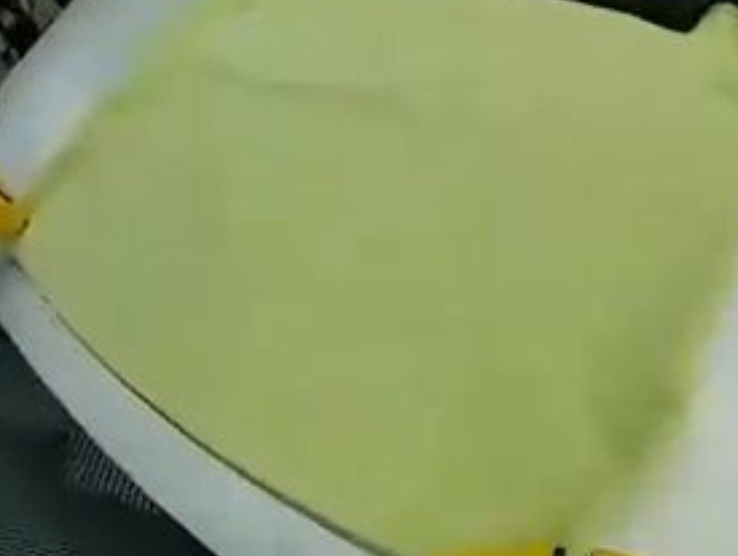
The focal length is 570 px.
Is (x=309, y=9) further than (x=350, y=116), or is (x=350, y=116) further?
(x=309, y=9)

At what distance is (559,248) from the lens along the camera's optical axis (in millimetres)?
157

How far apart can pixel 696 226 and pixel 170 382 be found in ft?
0.600

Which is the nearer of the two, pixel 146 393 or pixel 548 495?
pixel 548 495

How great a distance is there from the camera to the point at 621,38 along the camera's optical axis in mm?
193

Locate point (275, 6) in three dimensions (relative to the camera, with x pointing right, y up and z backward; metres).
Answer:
(-0.064, 0.152, -0.300)

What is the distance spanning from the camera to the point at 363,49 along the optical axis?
24.3 cm

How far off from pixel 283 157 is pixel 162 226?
0.061m

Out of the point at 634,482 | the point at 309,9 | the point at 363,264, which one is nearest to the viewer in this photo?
the point at 634,482

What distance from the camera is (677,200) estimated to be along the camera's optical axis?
15.1cm

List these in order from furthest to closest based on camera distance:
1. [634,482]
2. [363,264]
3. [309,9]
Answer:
1. [309,9]
2. [363,264]
3. [634,482]

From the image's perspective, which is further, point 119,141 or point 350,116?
point 119,141

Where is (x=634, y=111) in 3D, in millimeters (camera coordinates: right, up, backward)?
(88, 59, -173)

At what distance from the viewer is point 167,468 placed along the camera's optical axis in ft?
0.600

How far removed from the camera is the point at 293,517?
156 millimetres

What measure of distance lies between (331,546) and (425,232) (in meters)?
0.098

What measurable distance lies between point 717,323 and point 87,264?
0.259 m

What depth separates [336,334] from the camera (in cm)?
17.2

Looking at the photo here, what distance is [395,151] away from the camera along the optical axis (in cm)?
20.1

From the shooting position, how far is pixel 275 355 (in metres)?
0.178

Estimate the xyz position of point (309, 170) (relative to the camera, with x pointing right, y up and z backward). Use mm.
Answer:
(-24, 40, -212)

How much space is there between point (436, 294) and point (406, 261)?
0.62 inches

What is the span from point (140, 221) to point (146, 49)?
180mm
